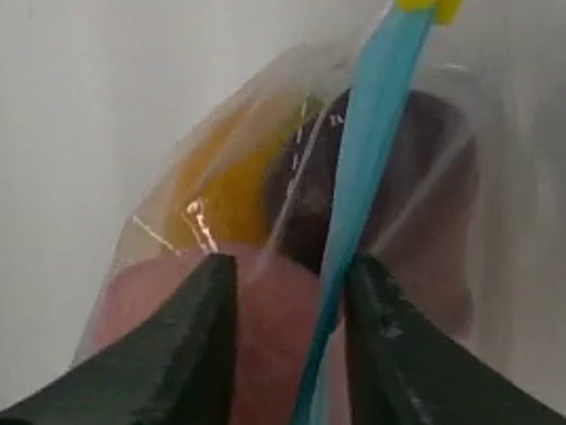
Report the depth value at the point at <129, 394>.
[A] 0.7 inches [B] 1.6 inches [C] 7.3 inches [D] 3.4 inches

D

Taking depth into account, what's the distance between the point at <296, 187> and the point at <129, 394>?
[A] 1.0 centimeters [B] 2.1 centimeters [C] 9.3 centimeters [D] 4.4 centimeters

C

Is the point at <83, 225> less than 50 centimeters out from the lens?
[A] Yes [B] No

A

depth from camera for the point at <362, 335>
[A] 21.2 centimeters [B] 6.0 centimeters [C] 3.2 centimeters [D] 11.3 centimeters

D

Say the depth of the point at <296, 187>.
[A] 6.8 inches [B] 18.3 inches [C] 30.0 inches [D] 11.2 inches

A

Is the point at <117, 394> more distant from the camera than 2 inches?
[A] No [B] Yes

B

